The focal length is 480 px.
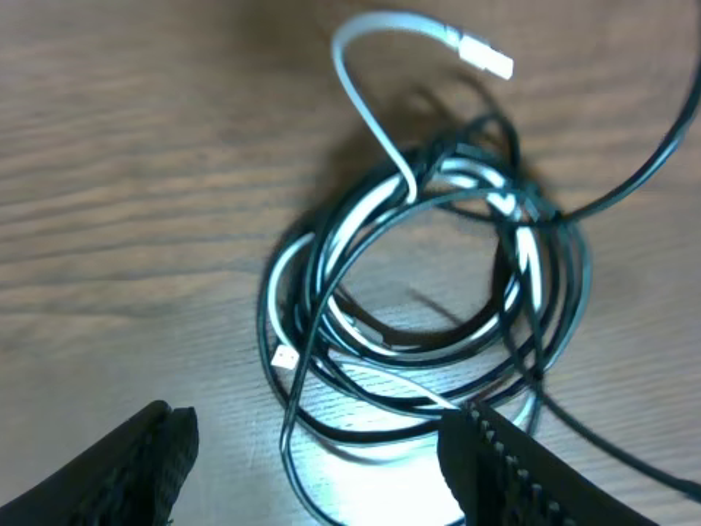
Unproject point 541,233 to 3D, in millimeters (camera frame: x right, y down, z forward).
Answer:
(90, -14, 232)

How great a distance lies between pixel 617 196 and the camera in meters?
0.239

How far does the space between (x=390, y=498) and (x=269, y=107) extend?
0.212m

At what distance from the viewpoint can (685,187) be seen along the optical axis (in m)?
0.243

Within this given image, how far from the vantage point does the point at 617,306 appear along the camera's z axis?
24.9 centimetres

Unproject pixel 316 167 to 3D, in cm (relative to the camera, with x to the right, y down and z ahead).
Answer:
(-1.7, -4.6, 23.0)

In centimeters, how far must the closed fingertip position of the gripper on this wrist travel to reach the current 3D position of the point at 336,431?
16.3

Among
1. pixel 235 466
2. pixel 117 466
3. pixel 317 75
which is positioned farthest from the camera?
pixel 235 466

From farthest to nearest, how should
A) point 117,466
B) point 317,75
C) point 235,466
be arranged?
point 235,466 > point 317,75 > point 117,466

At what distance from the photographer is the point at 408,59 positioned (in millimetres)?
226

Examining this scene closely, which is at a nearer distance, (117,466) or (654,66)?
(117,466)

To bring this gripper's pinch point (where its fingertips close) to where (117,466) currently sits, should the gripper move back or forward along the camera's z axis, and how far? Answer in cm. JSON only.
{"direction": "back", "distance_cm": 2.6}

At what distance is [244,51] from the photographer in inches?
8.71

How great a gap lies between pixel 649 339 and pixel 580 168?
0.096m

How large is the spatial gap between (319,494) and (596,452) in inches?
5.89

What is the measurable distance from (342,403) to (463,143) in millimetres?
141

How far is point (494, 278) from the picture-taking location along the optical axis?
0.797 feet

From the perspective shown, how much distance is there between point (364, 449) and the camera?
9.89 inches

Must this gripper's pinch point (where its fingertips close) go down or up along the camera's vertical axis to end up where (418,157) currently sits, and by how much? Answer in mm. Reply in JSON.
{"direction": "up", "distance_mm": 80}

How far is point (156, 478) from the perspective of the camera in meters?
0.087

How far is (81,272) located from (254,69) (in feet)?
0.435

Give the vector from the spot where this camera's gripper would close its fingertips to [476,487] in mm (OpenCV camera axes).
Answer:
(31, 8, -5)

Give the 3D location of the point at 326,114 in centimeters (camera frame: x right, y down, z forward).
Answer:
(-1.2, -7.1, 22.7)

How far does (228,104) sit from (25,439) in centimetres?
20.5

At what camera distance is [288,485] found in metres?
0.251

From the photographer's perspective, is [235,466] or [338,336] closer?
[338,336]

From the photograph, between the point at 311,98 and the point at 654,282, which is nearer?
the point at 311,98
